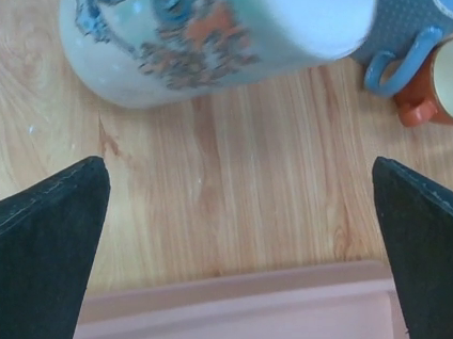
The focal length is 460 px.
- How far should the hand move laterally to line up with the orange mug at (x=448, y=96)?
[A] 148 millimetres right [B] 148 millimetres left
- A
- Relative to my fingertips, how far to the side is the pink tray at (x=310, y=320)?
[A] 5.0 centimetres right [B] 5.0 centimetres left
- A
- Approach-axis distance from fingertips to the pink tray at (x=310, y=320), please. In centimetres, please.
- 0.9 centimetres.
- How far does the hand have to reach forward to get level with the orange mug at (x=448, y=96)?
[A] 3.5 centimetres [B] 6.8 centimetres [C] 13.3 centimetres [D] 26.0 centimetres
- C
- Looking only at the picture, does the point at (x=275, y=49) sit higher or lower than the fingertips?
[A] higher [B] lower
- A
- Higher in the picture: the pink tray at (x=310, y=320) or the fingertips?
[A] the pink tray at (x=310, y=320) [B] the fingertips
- B
